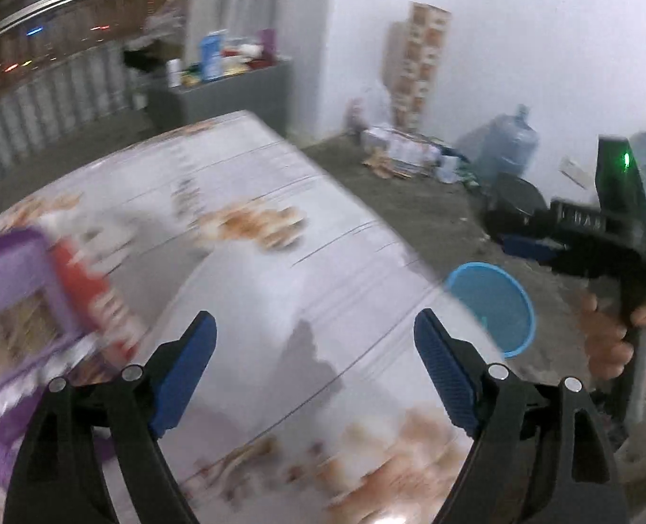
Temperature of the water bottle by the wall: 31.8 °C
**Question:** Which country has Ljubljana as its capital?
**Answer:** Ljubljana is the capital of Slovenia.

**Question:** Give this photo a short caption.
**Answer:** Open gripper above a patterned table

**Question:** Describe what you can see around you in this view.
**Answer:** Your two dark gripper fingers with blue pads are held open over a pale, patterned table, with a purple container at the left. Beyond the table are a blue bucket, a large clear blue water bottle and some clutter by a white wall. At the right, a hand is holding a black device with a green light.

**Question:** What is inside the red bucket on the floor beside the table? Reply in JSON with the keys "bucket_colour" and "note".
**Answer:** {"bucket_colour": "blue", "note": "The bucket on the floor beside the table is blue, not red, and it looks empty."}

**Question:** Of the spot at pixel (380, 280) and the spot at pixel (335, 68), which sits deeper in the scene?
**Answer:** the spot at pixel (335, 68)

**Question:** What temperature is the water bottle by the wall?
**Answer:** 31.8 °C

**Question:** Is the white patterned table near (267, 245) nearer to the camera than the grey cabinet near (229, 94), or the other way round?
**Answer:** the white patterned table

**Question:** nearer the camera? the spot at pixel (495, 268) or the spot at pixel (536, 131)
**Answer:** the spot at pixel (495, 268)

